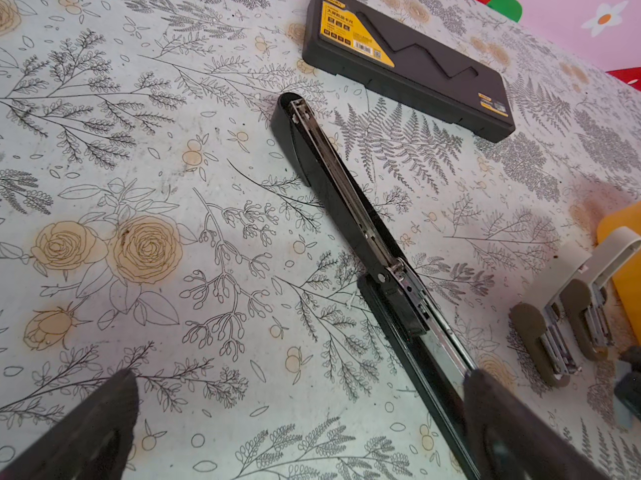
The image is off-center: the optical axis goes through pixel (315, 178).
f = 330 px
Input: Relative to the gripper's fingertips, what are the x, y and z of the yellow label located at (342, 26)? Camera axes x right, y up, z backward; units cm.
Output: [3.7, 20.2, -22.5]
